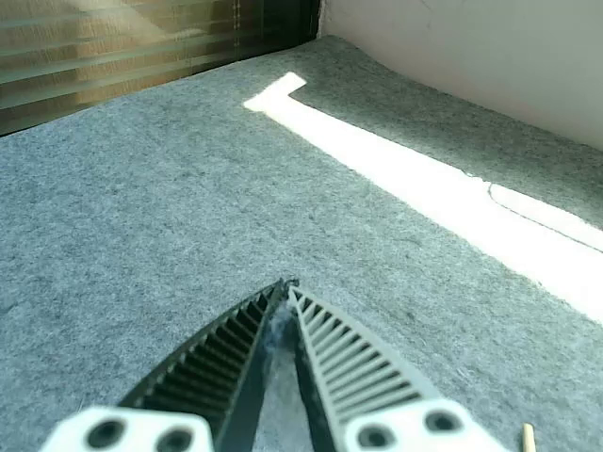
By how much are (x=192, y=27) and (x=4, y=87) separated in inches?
7.40

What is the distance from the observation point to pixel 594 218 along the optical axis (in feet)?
1.04

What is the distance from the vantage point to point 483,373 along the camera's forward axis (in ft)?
0.72

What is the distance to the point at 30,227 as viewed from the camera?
26.0 centimetres

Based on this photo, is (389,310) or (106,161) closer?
(389,310)

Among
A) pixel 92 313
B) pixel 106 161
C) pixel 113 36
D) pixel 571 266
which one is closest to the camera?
pixel 92 313

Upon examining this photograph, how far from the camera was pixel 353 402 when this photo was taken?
3.39 inches

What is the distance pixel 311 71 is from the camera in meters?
0.46

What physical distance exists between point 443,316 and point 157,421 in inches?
7.90

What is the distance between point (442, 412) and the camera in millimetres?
79

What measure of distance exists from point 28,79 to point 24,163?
0.330 ft

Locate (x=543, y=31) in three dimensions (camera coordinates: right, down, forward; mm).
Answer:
(218, -177, 383)

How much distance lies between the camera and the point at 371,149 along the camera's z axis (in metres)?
0.36

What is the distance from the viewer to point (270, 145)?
1.148 feet

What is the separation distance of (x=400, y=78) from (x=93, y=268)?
37.4 centimetres

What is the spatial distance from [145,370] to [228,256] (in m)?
0.08

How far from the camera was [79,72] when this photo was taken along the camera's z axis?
15.12 inches

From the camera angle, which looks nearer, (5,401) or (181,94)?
(5,401)

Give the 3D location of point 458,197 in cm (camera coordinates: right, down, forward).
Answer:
(12.0, -2.4, 32.4)

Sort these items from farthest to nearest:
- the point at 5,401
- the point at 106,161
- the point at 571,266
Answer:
the point at 106,161, the point at 571,266, the point at 5,401

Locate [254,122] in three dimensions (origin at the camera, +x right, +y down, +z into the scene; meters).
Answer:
(-0.040, -0.093, 0.372)

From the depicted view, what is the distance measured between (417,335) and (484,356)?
0.04m

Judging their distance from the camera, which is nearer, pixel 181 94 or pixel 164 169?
pixel 164 169
